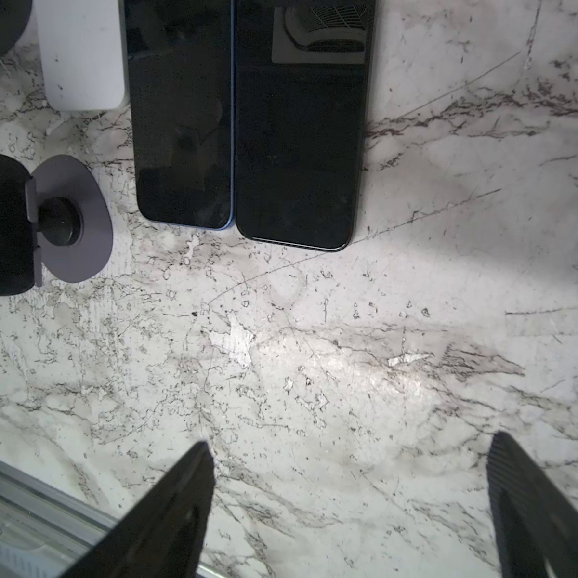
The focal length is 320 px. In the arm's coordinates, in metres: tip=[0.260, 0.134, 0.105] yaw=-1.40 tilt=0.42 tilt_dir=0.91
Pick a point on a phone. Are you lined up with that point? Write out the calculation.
Phone: pixel (302, 45)
Spot straight below the gripper: (376, 344)
Error right in the image ≈ -0.037 m
Error up in the image ≈ 0.144 m
Image right, in the arm's axes = (cos(yaw), sin(yaw)) = (cos(-1.40), sin(-1.40)) = (0.170, -0.985)
Image up, in the arm's axes = (-sin(yaw), cos(yaw)) = (0.985, 0.170)
Move = error right × image right + error up × image up = -0.037 × (0.170, -0.985) + 0.144 × (0.985, 0.170) = (0.136, 0.061) m
Goal = tip + move = (0.260, 0.134) + (0.136, 0.061) = (0.396, 0.195) m
Length of the move = √(0.136² + 0.061²) = 0.149 m
Lined up (within 0.02 m)? 0.149 ≥ 0.02, so no
